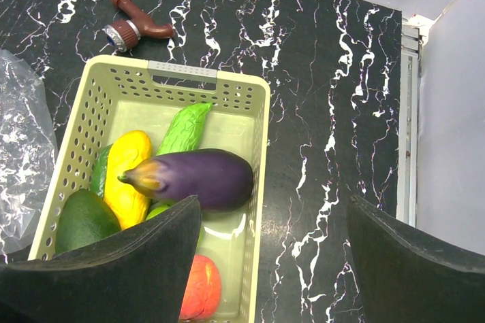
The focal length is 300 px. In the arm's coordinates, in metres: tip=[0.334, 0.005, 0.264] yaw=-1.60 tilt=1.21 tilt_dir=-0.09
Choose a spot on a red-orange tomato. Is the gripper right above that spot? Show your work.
Red-orange tomato: pixel (202, 295)
Going straight down, the gripper lands at: (242, 239)
Error right in the image ≈ -0.042 m
Error up in the image ≈ -0.060 m
Image right, in the arm's axes = (cos(yaw), sin(yaw)) = (cos(-1.60), sin(-1.60)) = (-0.029, -1.000)
Image up, in the arm's axes = (-sin(yaw), cos(yaw)) = (1.000, -0.029)
Move = error right * image right + error up * image up = -0.042 * (-0.029, -1.000) + (-0.060) * (1.000, -0.029) = (-0.059, 0.044) m
New position = tip + move = (0.334, 0.005) + (-0.059, 0.044) = (0.275, 0.049) m
Length of the move = sqrt((-0.059)^2 + 0.044^2) = 0.074 m
Lined up (within 0.02 m)? 0.074 >= 0.02, so no
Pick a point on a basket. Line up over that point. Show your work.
Basket: pixel (124, 103)
Going straight down, the gripper lands at: (242, 239)
Error right in the image ≈ -0.167 m
Error up in the image ≈ 0.179 m
Image right, in the arm's axes = (cos(yaw), sin(yaw)) = (cos(-1.60), sin(-1.60)) = (-0.029, -1.000)
Image up, in the arm's axes = (-sin(yaw), cos(yaw)) = (1.000, -0.029)
Move = error right * image right + error up * image up = -0.167 * (-0.029, -1.000) + 0.179 * (1.000, -0.029) = (0.184, 0.162) m
New position = tip + move = (0.334, 0.005) + (0.184, 0.162) = (0.518, 0.167) m
Length of the move = sqrt(0.184^2 + 0.162^2) = 0.245 m
Lined up before moving (within 0.02 m)? 0.245 >= 0.02, so no
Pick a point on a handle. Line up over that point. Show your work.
Handle: pixel (172, 71)
Going straight down, the gripper lands at: (242, 239)
Error right in the image ≈ -0.091 m
Error up in the image ≈ 0.182 m
Image right, in the arm's axes = (cos(yaw), sin(yaw)) = (cos(-1.60), sin(-1.60)) = (-0.029, -1.000)
Image up, in the arm's axes = (-sin(yaw), cos(yaw)) = (1.000, -0.029)
Move = error right * image right + error up * image up = -0.091 * (-0.029, -1.000) + 0.182 * (1.000, -0.029) = (0.185, 0.086) m
New position = tip + move = (0.334, 0.005) + (0.185, 0.086) = (0.519, 0.091) m
Length of the move = sqrt(0.185^2 + 0.086^2) = 0.204 m
Lined up before moving (within 0.02 m)? 0.204 >= 0.02, so no
